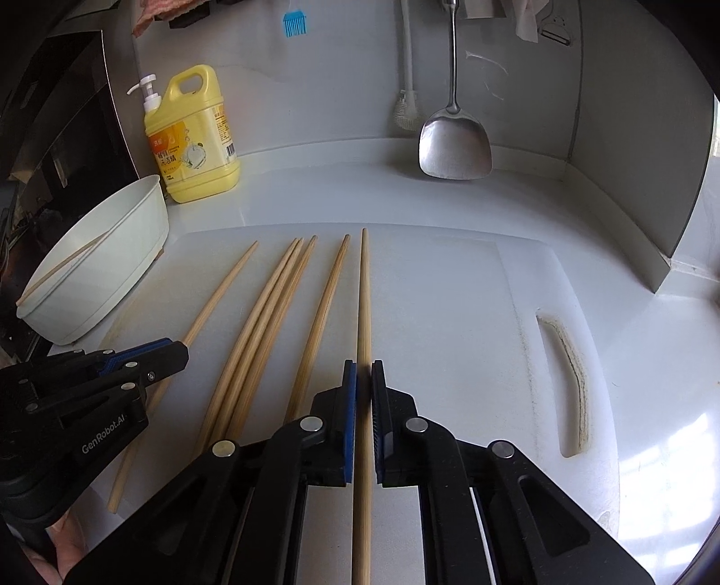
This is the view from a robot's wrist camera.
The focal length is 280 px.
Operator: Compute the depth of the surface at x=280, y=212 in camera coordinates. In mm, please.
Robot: 289 millimeters or so.
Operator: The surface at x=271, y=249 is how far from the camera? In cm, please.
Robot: The surface at x=271, y=249 sits about 22.2 centimeters away.
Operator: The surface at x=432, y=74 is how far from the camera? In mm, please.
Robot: 272 millimeters from the camera.
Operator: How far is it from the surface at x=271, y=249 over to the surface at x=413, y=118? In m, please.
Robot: The distance is about 0.277 meters.
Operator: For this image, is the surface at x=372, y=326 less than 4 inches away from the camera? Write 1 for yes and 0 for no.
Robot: 0
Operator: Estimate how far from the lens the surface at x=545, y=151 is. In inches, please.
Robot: Looks like 12.7 inches.
